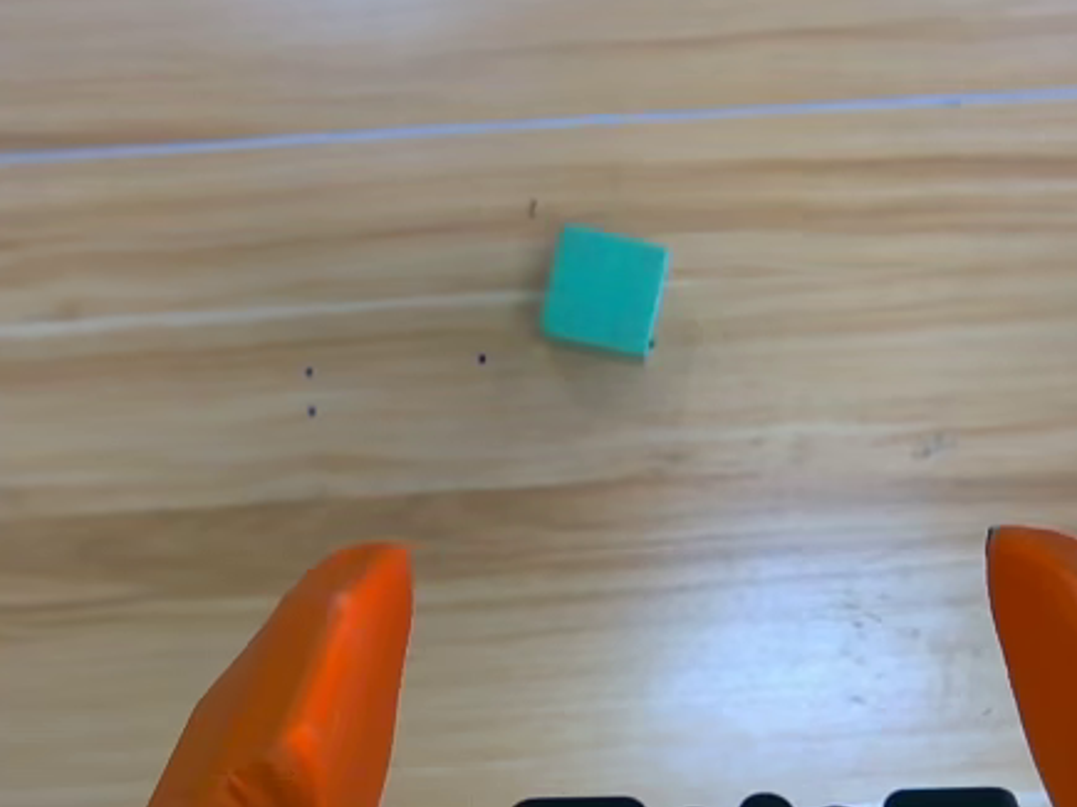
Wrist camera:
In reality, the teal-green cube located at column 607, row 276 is 4.1 cm wide.
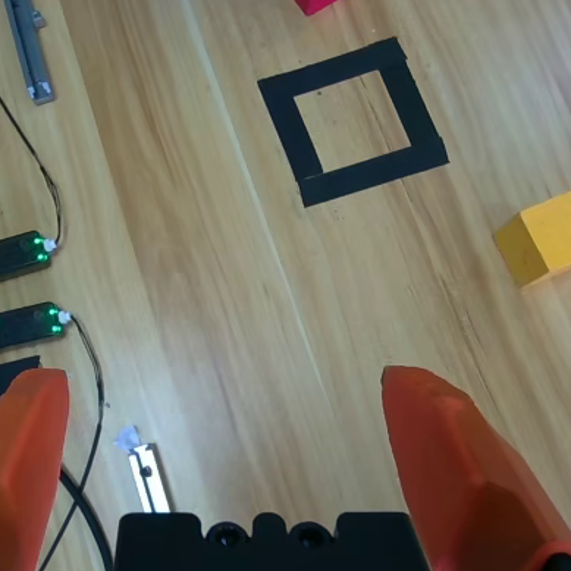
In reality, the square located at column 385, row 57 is 10.2 cm wide.
